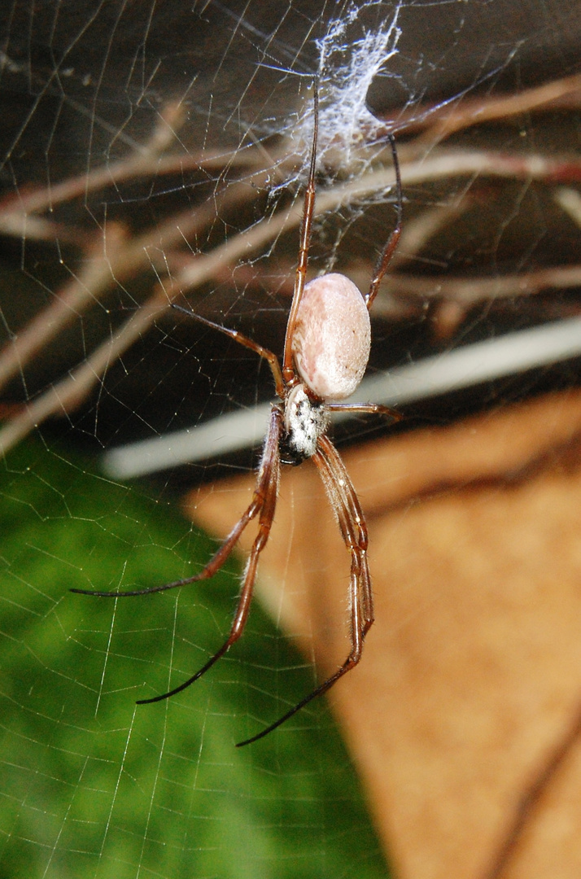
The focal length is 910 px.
The length of the golden orb weaver spider located at <304, 430> is about 10 centimeters.
The distance between the lens and the golden orb weaver spider located at <304, 430> is 15 centimeters.
